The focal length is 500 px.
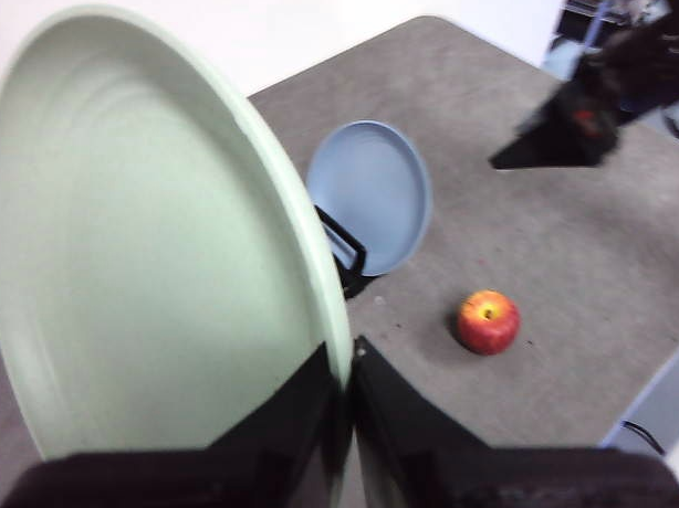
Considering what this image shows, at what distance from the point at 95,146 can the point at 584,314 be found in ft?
2.089

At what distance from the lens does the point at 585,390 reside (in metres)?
0.593

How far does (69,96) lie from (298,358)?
12.2 centimetres

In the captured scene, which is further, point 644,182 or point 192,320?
point 644,182

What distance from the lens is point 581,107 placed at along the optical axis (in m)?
0.419

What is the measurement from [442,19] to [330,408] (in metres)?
1.168

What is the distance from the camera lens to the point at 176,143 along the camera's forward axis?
16.4cm

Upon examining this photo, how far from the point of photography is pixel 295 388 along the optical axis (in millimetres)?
100

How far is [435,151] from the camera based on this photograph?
846 millimetres

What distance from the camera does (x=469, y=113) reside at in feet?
2.982

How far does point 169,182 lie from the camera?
0.169 metres

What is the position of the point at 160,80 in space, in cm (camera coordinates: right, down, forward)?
(-5.4, -5.3, 15.4)

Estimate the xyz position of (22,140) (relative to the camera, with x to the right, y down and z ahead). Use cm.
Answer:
(-11.9, -4.3, 19.1)

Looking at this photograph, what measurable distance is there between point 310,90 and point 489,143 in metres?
0.346

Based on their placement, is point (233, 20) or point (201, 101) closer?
point (201, 101)

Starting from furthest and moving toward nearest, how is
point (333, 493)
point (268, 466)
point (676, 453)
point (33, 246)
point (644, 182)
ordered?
point (644, 182) > point (676, 453) > point (33, 246) > point (333, 493) > point (268, 466)

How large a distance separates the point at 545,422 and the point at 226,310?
516 millimetres

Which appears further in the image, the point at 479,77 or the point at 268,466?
the point at 479,77

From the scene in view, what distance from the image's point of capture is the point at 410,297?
26.42 inches

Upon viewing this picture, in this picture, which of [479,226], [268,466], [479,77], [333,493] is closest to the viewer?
[268,466]

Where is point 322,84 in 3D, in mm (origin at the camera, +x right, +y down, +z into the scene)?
(-33, -324, 959)

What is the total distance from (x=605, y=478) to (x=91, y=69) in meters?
0.180

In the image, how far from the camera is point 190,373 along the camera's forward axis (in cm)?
18.1
